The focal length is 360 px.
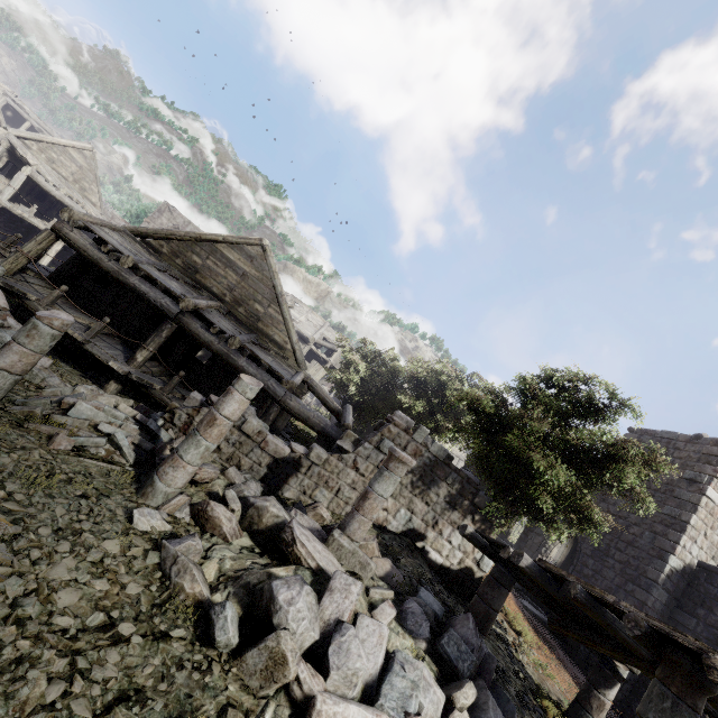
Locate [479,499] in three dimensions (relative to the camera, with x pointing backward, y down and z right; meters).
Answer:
(-10.43, 4.09, 3.50)

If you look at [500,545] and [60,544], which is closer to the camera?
[60,544]

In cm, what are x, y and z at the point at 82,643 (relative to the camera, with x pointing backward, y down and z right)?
(-363, 287, -279)

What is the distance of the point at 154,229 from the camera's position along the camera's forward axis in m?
13.7

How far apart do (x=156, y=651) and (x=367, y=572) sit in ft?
11.3

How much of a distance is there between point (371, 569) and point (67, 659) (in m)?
4.35

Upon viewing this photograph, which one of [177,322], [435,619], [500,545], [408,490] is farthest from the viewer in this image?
[177,322]

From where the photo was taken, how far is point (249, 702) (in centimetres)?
401

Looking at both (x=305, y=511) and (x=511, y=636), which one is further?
(x=511, y=636)

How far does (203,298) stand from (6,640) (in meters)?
10.9

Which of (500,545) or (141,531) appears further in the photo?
(500,545)

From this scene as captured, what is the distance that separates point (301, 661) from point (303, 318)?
101 feet

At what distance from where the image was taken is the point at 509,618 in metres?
11.1

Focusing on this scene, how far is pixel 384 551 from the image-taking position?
8617 mm

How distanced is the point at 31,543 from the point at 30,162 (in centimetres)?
2529

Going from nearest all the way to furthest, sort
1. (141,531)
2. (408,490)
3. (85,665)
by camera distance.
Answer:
(85,665) < (141,531) < (408,490)

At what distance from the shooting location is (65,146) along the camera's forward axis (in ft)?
77.1

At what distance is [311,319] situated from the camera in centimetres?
3488

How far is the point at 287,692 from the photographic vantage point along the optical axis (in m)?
4.21

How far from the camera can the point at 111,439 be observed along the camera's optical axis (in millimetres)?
7215

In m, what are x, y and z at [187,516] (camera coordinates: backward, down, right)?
(-6.49, 2.85, -3.09)

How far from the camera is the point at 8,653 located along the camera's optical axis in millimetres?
3236

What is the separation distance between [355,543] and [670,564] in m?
13.2
